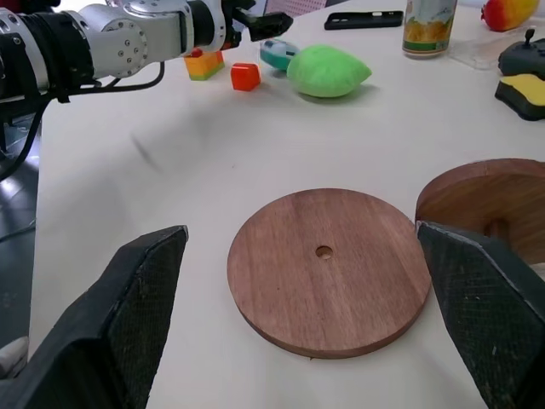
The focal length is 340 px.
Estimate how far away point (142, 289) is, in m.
0.07
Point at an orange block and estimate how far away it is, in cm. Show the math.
Pixel: (244, 77)
Edges: (231, 77), (260, 77)
Span in pixels = 260 − 231 = 29 px
Actual span ≈ 4.1 cm
Depth = focal length × actual span ÷ span in pixels = 340 × 4.1 ÷ 29 = 48.1 cm
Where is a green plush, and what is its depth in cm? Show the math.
Pixel: (322, 72)
Edges: (291, 61), (359, 84)
Span in pixels = √((359 − 291)² + (84 − 61)²) = 72 px
Actual span ≈ 8.9 cm
Depth = focal length × actual span ÷ span in pixels = 340 × 8.9 ÷ 72 = 42.0 cm
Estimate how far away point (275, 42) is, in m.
0.49
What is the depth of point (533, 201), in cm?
17.2
